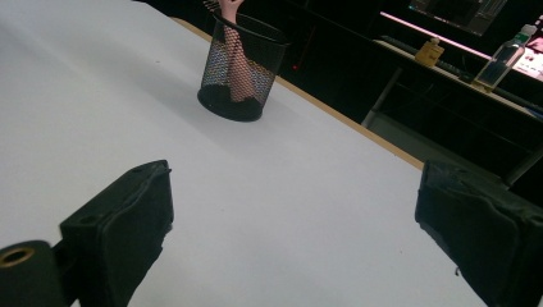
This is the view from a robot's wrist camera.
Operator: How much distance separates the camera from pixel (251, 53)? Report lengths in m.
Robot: 0.28 m
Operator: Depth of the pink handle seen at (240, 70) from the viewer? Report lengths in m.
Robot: 0.29 m
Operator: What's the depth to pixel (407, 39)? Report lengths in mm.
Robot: 1453 mm
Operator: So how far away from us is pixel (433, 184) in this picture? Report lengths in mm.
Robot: 77 mm
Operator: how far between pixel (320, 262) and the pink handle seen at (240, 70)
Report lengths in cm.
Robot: 20 cm
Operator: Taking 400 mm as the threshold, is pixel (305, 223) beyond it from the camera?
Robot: no
